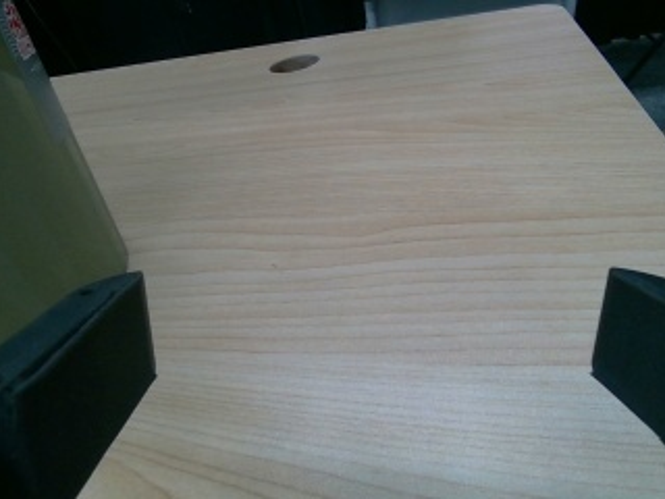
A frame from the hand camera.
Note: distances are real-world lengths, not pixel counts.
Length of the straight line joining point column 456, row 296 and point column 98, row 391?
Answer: 13.1 cm
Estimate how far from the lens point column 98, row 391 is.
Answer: 7.1 cm
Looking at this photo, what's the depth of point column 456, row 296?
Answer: 17.2 cm
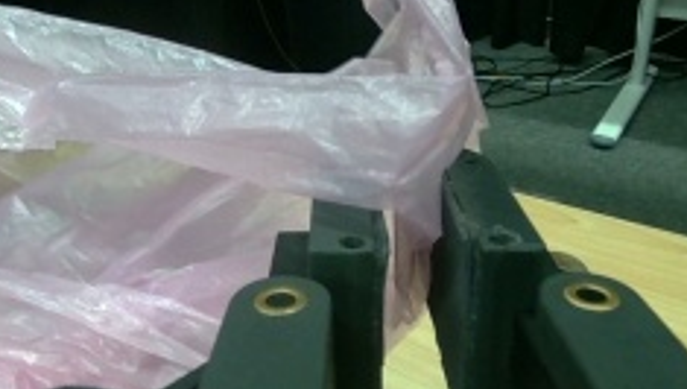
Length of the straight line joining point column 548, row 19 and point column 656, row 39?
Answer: 35.1 cm
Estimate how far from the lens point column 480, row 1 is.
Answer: 219.0 cm
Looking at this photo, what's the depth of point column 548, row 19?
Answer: 214.0 cm
